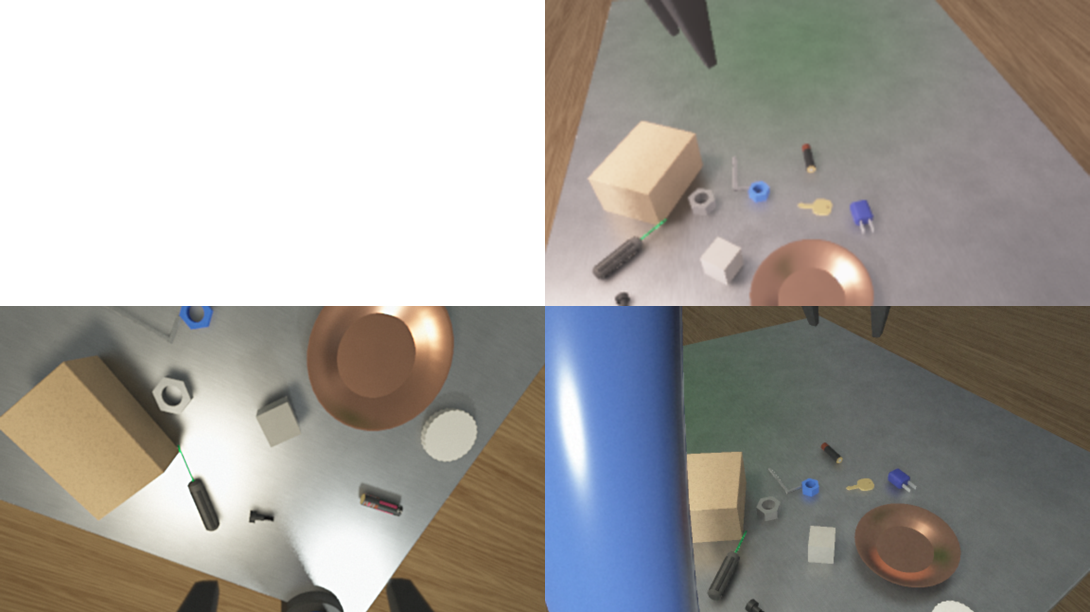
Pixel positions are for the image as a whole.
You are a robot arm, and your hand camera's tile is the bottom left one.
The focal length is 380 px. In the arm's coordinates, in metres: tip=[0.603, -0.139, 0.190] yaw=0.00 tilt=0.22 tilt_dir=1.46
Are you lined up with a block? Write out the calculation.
Block: pixel (277, 422)
Spot straight below the gripper: (286, 409)
Offset right in the picture: about -0.008 m
Offset up in the picture: about -0.012 m
Picture right, in the arm's axes = (cos(yaw), sin(yaw)) = (cos(0.00), sin(0.00)) = (1.000, 0.000)
Picture up, in the arm's axes = (-sin(yaw), cos(yaw)) = (0.000, 1.000)
Move = offset right * picture right + offset up * picture up = -0.008 * (1.000, 0.000) + (-0.012) * (0.000, 1.000) = (-0.008, -0.012) m
Target = tip + move = (0.603, -0.139) + (-0.008, -0.012) = (0.595, -0.151) m
Length of the move = sqrt((-0.008)^2 + (-0.012)^2) = 0.014 m
Lined up (within 0.02 m)? 0.014 < 0.02, so yes
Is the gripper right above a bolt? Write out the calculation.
Bolt: pixel (259, 518)
Spot straight below the gripper: (286, 409)
Offset right in the picture: about -0.031 m
Offset up in the picture: about -0.129 m
Picture right, in the arm's axes = (cos(yaw), sin(yaw)) = (cos(0.00), sin(0.00)) = (1.000, 0.000)
Picture up, in the arm's axes = (-sin(yaw), cos(yaw)) = (0.000, 1.000)
Move = offset right * picture right + offset up * picture up = -0.031 * (1.000, 0.000) + (-0.129) * (0.000, 1.000) = (-0.031, -0.129) m
Target = tip + move = (0.603, -0.139) + (-0.031, -0.129) = (0.572, -0.268) m
Length of the move = sqrt((-0.031)^2 + (-0.129)^2) = 0.133 m
Lined up (within 0.02 m)? 0.133 >= 0.02, so no
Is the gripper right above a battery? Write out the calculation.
Battery: pixel (381, 504)
Spot straight below the gripper: (286, 409)
Offset right in the picture: about 0.111 m
Offset up in the picture: about -0.114 m
Picture right, in the arm's axes = (cos(yaw), sin(yaw)) = (cos(0.00), sin(0.00)) = (1.000, 0.000)
Picture up, in the arm's axes = (-sin(yaw), cos(yaw)) = (0.000, 1.000)
Move = offset right * picture right + offset up * picture up = 0.111 * (1.000, 0.000) + (-0.114) * (0.000, 1.000) = (0.111, -0.114) m
Target = tip + move = (0.603, -0.139) + (0.111, -0.114) = (0.714, -0.253) m
Length of the move = sqrt(0.111^2 + (-0.114)^2) = 0.159 m
Lined up (within 0.02 m)? 0.159 >= 0.02, so no
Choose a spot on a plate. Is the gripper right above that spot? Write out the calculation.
Plate: pixel (380, 355)
Spot straight below the gripper: (286, 409)
Offset right in the picture: about 0.095 m
Offset up in the picture: about 0.047 m
Picture right, in the arm's axes = (cos(yaw), sin(yaw)) = (cos(0.00), sin(0.00)) = (1.000, 0.000)
Picture up, in the arm's axes = (-sin(yaw), cos(yaw)) = (0.000, 1.000)
Move = offset right * picture right + offset up * picture up = 0.095 * (1.000, 0.000) + 0.047 * (0.000, 1.000) = (0.095, 0.047) m
Target = tip + move = (0.603, -0.139) + (0.095, 0.047) = (0.698, -0.092) m
Length of the move = sqrt(0.095^2 + 0.047^2) = 0.106 m
Lined up (within 0.02 m)? 0.106 >= 0.02, so no
